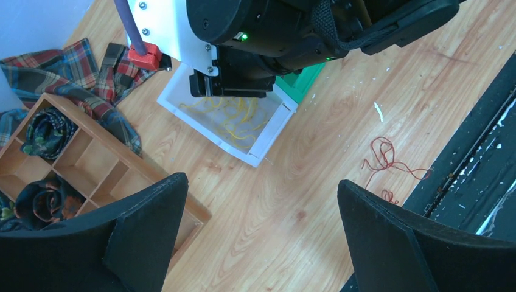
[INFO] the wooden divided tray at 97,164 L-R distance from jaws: left: 0.30 meters
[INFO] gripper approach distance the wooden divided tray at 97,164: 0.19 meters
